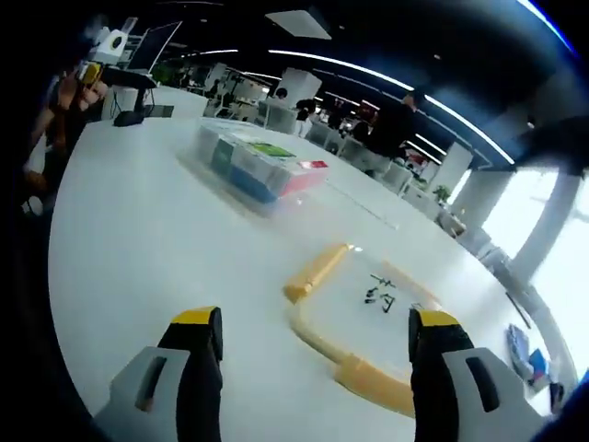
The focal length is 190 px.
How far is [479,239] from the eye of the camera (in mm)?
2048

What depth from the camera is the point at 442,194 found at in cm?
330.5

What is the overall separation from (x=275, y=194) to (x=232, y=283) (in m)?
0.138

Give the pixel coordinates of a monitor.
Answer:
[147,51]

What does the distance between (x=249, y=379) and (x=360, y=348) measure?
0.089 m

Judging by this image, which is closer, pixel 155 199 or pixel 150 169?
pixel 155 199

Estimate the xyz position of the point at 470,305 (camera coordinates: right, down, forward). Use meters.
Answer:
(0.376, 0.193, 0.324)

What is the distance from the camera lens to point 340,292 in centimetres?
18.4

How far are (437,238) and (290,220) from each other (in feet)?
2.120

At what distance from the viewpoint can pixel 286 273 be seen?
19.1 cm

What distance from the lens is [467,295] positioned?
361mm

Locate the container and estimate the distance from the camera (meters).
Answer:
[258, 168], 0.249 meters

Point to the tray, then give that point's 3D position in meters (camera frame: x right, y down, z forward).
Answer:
(368,318), at (0.052, 0.090, 0.167)

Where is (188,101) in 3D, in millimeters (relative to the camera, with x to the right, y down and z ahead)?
(-1263, -1234, 1360)

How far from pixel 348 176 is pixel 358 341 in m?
0.665

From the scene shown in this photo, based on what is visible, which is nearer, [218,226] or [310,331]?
[310,331]

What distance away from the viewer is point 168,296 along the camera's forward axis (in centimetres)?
10.8

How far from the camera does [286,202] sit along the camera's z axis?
0.319 metres

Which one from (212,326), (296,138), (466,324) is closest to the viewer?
(212,326)

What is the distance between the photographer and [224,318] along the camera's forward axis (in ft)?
0.397
